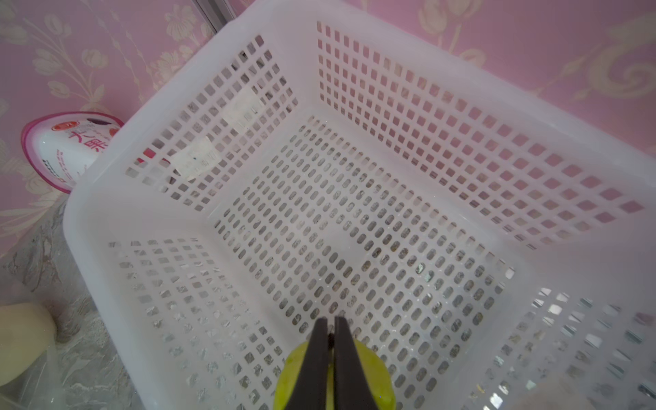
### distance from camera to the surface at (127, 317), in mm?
142 mm

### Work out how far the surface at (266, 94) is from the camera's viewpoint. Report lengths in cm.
24.3 cm

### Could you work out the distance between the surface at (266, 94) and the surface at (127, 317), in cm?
20.8 cm

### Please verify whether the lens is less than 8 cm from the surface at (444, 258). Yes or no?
no

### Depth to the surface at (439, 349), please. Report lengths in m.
0.191 m

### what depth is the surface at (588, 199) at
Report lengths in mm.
138 mm

